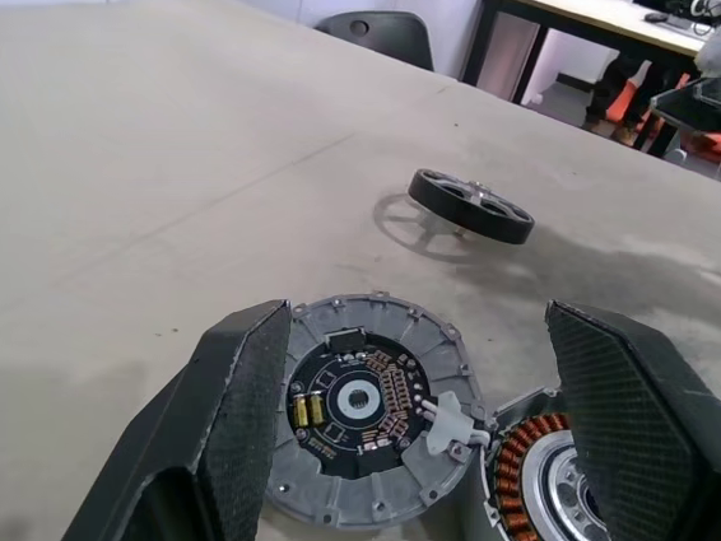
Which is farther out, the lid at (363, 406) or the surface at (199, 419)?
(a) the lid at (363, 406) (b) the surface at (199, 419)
a
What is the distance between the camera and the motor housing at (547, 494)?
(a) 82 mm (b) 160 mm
b
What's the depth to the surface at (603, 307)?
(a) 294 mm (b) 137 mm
a
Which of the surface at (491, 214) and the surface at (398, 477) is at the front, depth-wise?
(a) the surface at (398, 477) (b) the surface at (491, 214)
a
